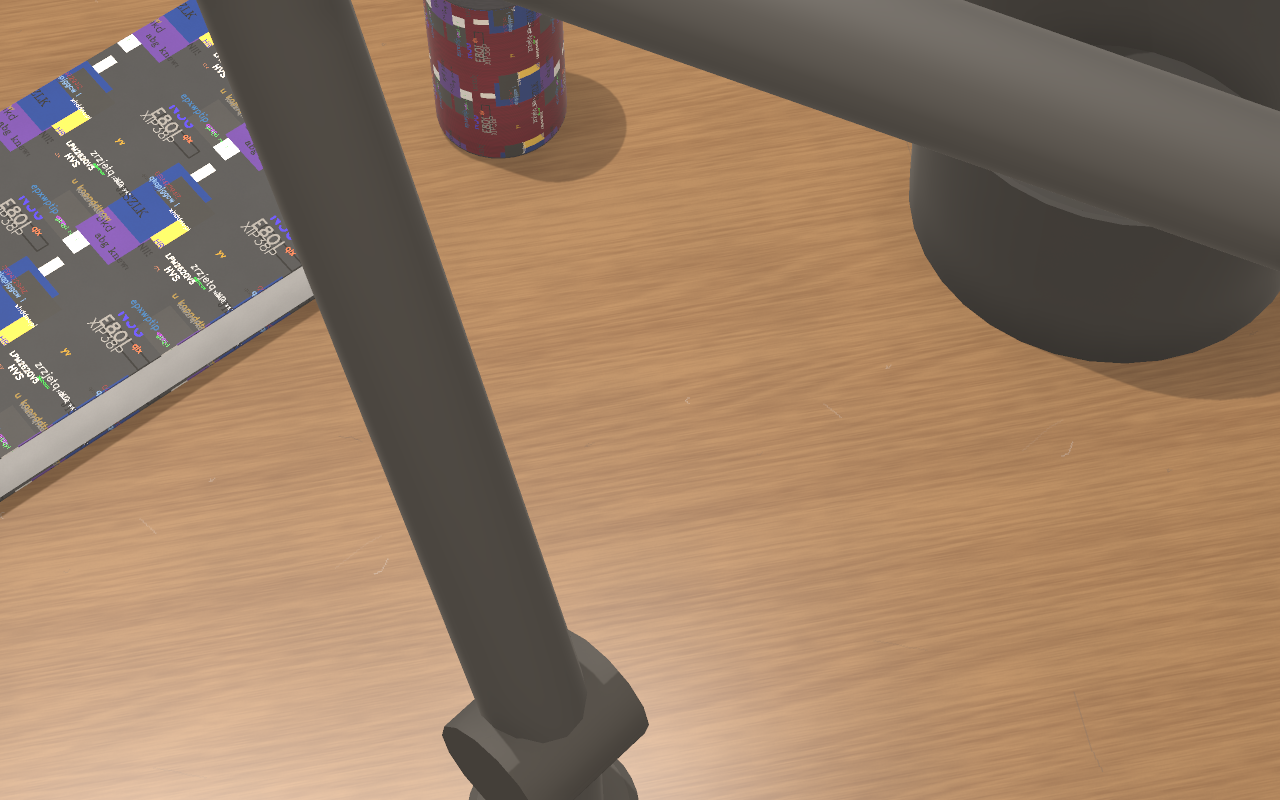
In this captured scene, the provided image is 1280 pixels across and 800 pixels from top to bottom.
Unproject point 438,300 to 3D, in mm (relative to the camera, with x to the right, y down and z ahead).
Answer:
(-65, -32, 885)

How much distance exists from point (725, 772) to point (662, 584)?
9.6 centimetres

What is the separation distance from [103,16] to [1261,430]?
2.044ft

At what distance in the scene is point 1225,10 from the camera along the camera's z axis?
1.343 metres

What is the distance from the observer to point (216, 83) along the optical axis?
1.352 m

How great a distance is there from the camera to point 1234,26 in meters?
1.346

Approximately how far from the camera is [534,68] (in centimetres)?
131.1

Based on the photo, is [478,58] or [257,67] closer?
[257,67]

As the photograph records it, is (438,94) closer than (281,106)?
No

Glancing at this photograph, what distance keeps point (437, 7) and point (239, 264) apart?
0.153 m

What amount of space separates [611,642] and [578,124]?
292mm

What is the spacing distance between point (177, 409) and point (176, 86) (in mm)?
172

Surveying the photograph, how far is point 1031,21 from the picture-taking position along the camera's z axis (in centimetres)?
137.1

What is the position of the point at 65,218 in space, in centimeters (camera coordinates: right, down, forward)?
(-27.5, -8.7, 131.0)

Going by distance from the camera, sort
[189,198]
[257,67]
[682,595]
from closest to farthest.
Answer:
[257,67], [682,595], [189,198]

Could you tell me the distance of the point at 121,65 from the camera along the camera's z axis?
135.9 cm

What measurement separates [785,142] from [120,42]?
336 millimetres

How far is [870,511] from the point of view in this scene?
1.256 m

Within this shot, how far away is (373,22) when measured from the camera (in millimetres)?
1413

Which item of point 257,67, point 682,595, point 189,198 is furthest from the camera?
point 189,198

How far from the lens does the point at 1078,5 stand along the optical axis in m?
1.369

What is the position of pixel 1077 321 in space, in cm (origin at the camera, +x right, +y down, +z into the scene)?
(20.4, -3.7, 127.2)

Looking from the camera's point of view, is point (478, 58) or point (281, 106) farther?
point (478, 58)
